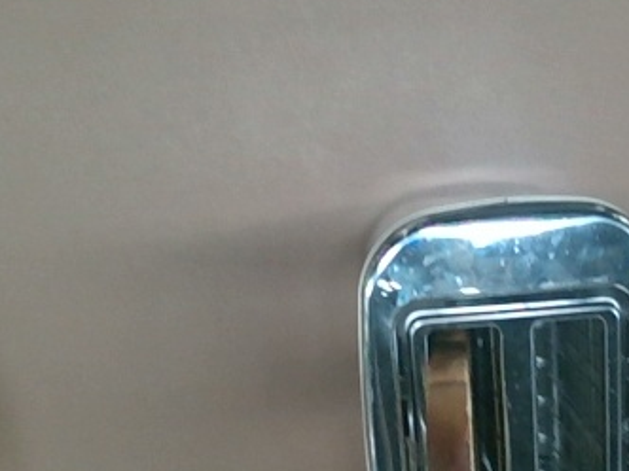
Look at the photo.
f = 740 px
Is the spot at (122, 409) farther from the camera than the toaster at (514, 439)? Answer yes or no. Yes.
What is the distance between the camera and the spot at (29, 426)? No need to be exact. 0.57 metres.
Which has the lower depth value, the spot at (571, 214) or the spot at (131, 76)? The spot at (571, 214).
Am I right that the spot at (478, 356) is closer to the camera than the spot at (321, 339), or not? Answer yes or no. Yes.
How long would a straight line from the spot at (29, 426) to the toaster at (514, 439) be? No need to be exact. 0.38 metres.
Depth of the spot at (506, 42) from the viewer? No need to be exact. 0.51 metres.
